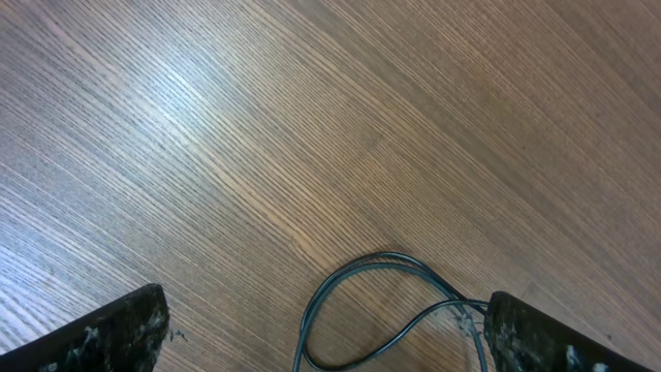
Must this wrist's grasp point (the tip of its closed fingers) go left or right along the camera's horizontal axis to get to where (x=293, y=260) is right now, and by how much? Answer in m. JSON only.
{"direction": "left", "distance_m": 0.024}

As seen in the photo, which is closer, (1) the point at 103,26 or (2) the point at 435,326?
(1) the point at 103,26

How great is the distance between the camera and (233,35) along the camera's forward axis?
21.9 centimetres

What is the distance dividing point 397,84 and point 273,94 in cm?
8.9

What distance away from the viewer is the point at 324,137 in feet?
0.754

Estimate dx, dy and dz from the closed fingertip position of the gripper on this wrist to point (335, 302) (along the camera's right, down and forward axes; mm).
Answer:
(4, 45, 133)

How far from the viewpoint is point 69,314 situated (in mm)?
197

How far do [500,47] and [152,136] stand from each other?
261 millimetres

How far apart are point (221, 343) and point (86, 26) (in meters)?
0.214

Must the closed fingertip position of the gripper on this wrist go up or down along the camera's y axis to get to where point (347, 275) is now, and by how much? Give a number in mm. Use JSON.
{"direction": "down", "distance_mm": 27}

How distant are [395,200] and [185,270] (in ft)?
0.481

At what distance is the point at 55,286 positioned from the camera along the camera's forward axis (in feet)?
0.642

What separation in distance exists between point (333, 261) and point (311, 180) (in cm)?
5.8

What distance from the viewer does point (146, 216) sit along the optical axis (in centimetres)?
20.6

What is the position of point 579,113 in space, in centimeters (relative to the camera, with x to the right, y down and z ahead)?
(20.5, -6.1, 27.4)

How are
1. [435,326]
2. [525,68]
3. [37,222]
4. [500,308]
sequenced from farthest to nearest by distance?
1. [525,68]
2. [435,326]
3. [37,222]
4. [500,308]

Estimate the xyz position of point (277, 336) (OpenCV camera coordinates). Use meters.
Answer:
(-0.036, 0.099, 0.220)

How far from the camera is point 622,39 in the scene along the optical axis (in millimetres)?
284

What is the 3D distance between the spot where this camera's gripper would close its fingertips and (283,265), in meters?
0.132

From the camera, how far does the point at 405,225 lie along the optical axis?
0.788 ft

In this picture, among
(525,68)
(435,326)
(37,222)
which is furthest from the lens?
(525,68)

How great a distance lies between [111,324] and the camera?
7.1cm

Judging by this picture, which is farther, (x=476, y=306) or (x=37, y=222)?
(x=476, y=306)

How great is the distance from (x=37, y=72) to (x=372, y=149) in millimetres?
211

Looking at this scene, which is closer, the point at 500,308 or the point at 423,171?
the point at 500,308

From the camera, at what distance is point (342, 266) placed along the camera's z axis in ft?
0.754

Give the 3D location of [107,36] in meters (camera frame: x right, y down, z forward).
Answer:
(-0.137, -0.092, 0.204)
